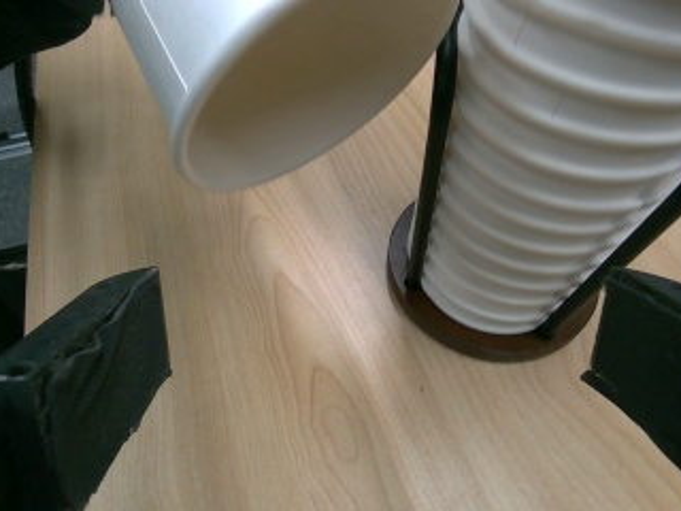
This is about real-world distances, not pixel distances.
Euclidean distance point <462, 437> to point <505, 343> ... 0.046 metres
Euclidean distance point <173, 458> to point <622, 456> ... 0.186 metres
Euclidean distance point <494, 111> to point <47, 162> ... 0.285 metres
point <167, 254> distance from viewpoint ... 0.253 metres
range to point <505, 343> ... 0.209 metres
